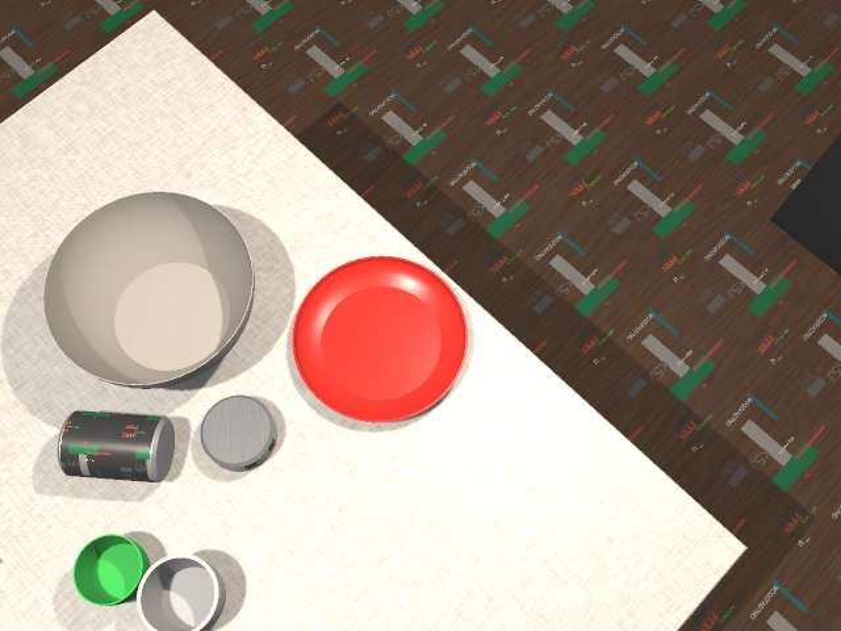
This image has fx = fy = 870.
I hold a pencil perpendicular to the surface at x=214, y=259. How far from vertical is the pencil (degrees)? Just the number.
53
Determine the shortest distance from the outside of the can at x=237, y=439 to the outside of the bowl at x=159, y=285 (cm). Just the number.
4
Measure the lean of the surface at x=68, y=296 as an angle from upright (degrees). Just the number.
22
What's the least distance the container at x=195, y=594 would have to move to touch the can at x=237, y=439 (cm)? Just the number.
10
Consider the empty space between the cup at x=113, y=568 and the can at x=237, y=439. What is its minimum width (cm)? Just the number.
12
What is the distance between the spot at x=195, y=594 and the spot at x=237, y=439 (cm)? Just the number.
18
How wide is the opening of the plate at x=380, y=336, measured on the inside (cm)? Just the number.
21
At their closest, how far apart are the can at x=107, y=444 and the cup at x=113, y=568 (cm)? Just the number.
6
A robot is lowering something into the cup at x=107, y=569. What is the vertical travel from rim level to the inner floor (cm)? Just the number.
4
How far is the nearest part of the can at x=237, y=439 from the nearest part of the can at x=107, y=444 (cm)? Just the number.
3
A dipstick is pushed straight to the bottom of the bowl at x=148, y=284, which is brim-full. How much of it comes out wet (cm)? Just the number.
10
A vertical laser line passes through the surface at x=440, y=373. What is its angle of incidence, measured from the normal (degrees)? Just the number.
23
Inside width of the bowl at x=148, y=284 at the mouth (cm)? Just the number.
23
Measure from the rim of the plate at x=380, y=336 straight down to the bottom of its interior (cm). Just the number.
2
